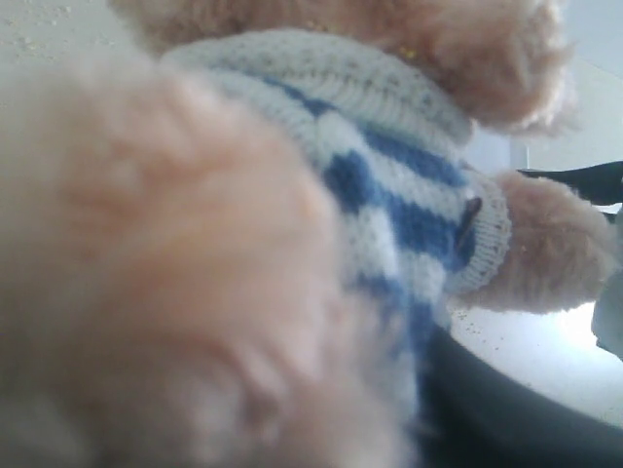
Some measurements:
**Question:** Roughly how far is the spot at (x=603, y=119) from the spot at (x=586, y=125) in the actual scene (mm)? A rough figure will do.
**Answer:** 102 mm

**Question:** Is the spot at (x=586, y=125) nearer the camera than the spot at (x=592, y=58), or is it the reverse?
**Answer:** The spot at (x=586, y=125)

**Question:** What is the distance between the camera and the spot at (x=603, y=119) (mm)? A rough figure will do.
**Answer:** 907 mm

